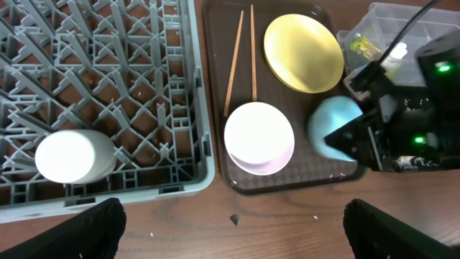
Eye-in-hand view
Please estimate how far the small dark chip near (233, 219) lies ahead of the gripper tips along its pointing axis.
20.6 centimeters

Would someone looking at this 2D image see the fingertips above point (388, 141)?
No

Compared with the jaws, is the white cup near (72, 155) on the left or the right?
Left

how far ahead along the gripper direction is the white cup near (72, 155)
14.0 centimeters

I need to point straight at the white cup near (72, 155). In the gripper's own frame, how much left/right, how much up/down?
17.1 centimeters to the left / 6.2 centimeters down

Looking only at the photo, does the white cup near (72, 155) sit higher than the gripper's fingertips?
Yes

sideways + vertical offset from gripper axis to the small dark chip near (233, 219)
0.4 centimeters to the right / 22.5 centimeters down

